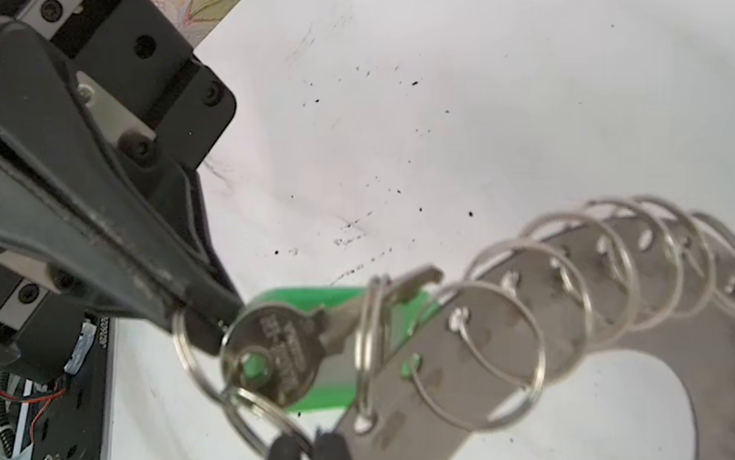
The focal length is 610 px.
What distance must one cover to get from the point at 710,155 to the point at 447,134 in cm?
12.6

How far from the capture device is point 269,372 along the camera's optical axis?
113 mm

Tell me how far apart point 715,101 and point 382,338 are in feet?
0.65

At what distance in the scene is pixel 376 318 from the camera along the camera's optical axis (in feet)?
0.38

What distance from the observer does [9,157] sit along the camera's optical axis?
0.12 m

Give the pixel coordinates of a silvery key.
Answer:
(281, 345)

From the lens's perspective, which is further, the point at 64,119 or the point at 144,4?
the point at 144,4

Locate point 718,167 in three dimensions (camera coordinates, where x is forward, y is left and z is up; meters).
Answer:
(0.238, -0.127, 0.023)

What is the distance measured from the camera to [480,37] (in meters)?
0.35

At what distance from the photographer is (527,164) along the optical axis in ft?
0.96

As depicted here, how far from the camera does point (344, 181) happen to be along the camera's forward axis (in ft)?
1.21

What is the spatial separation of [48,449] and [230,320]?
0.40m

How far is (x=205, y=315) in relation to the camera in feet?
0.36

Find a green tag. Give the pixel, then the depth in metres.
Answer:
(309, 399), 0.117 metres

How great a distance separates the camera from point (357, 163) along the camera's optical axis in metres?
0.37

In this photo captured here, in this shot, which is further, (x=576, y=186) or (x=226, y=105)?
(x=576, y=186)

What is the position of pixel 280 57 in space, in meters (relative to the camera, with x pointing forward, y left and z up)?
(0.486, 0.074, 0.134)

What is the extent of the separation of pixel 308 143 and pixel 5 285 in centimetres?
26.4

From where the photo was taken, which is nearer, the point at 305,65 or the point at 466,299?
the point at 466,299
